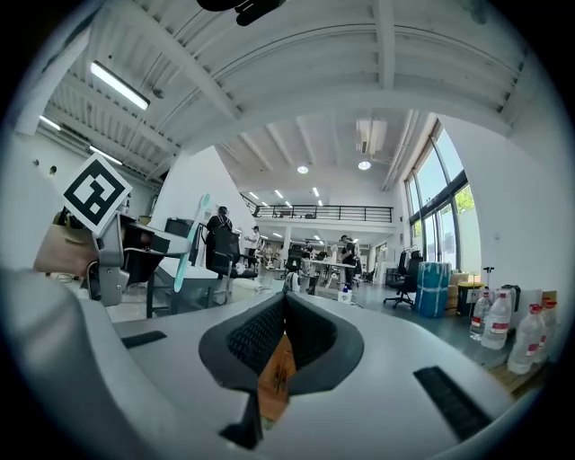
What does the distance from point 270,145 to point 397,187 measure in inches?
235.69

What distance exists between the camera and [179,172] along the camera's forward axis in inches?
85.30

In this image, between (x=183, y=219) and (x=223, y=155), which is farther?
(x=223, y=155)

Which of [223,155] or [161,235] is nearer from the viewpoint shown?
[161,235]

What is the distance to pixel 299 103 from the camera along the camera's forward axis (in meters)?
1.180

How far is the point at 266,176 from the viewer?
754.4 cm

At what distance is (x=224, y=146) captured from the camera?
216.87 inches

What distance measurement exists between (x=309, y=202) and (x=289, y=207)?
3.793 ft

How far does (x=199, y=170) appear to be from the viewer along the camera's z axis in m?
2.807

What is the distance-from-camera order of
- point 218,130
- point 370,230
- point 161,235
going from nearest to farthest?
point 161,235 < point 218,130 < point 370,230

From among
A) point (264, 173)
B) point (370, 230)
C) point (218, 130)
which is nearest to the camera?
point (218, 130)

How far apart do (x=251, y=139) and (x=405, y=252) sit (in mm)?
7595

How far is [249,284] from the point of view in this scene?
1246 mm

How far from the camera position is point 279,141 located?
5497 mm

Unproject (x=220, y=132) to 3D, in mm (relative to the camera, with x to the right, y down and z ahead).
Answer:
(-1011, -1433, 1671)

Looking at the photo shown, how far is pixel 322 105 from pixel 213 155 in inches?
131.67

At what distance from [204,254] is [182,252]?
2604 mm

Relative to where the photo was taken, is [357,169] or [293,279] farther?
[357,169]

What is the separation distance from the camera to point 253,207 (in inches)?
322.25

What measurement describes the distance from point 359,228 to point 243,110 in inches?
224.84

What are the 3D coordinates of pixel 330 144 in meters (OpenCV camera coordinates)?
(1.830, -3.632, 5.210)

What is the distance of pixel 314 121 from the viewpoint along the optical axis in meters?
4.343

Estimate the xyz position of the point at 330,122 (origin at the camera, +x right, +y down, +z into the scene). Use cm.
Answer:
(156.9, -391.6, 418.9)
